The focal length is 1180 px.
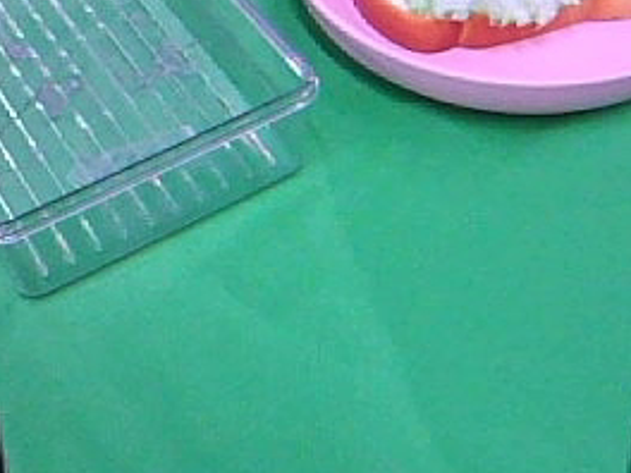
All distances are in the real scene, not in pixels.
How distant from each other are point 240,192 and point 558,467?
0.156 meters

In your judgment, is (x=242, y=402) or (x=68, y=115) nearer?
(x=242, y=402)

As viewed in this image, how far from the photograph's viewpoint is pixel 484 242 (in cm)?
44.9

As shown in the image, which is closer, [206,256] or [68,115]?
[206,256]

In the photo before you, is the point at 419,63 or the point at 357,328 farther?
the point at 419,63

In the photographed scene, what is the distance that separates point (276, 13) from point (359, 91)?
6.2cm

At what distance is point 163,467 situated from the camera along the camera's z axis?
0.395 metres

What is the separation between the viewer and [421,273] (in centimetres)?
44.1

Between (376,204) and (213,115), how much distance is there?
81 mm

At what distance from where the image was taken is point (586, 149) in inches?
18.77

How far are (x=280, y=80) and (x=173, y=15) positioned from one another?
9.5cm

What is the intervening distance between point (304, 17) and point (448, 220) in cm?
13.0

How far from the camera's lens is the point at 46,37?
1.713ft

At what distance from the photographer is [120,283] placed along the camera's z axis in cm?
44.1

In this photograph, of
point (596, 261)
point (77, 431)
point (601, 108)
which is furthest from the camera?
point (601, 108)

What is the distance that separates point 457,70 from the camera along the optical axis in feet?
1.527

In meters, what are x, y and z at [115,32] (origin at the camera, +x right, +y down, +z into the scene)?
(-0.089, -0.091, 0.522)

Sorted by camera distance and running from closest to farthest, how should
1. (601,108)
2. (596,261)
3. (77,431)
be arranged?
(77,431)
(596,261)
(601,108)

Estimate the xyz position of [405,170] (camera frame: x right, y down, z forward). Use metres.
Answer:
(0.036, -0.026, 0.471)

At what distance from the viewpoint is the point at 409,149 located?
47.8 cm

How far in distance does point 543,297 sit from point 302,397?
0.097m

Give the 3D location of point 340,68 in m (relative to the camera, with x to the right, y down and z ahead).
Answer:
(0.011, -0.073, 0.508)

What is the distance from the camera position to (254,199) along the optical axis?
46.4 centimetres
